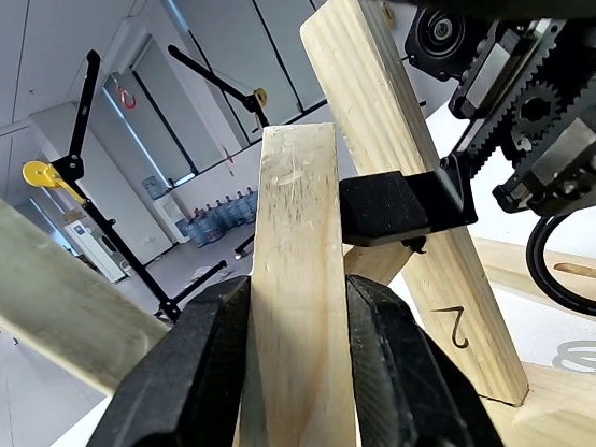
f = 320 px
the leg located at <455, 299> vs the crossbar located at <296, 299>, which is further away the leg
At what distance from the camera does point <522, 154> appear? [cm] 12.0cm
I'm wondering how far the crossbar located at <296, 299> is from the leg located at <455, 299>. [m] 0.107m
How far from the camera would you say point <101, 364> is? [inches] 2.9in
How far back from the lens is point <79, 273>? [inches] 3.1in
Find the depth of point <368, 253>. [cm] 13.8cm
